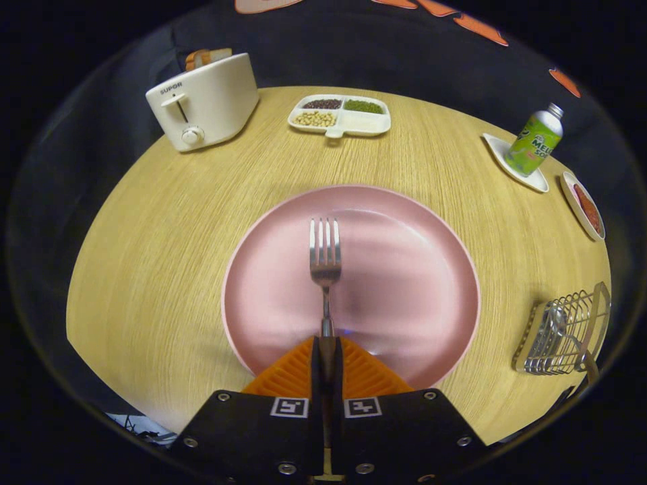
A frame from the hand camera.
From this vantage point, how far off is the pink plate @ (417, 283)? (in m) The pink plate @ (417, 283) has a depth from the camera of 0.176 m.
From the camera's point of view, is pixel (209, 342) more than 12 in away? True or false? false
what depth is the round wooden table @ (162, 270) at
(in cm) The range from the camera to the round wooden table @ (162, 270) is 20.1 cm.
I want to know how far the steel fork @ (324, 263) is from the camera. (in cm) Measured from the camera, the steel fork @ (324, 263) is 17.8 cm away.
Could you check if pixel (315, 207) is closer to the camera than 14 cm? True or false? false
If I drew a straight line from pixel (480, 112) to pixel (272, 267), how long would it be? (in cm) The estimated distance from pixel (272, 267) to pixel (480, 112) is 71.8 cm.
